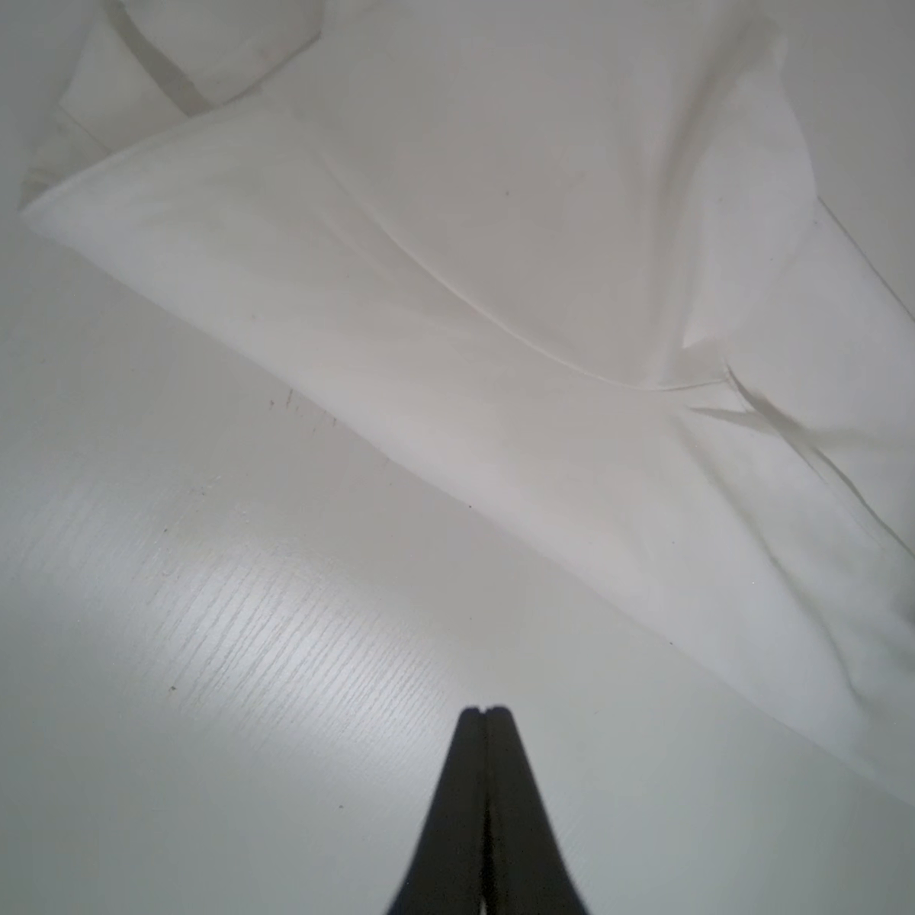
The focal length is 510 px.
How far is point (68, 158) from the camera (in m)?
0.17
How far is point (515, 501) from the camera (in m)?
0.25
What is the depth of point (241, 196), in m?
0.19
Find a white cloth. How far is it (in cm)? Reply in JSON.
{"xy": [498, 223], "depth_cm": 22.1}
